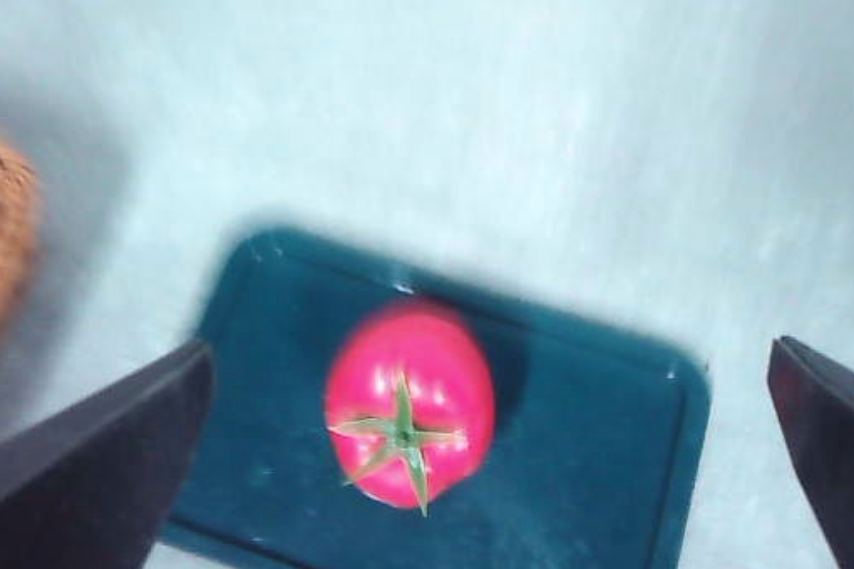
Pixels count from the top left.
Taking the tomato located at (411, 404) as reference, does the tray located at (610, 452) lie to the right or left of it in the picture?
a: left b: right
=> b
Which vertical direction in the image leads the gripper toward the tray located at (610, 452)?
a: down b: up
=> a
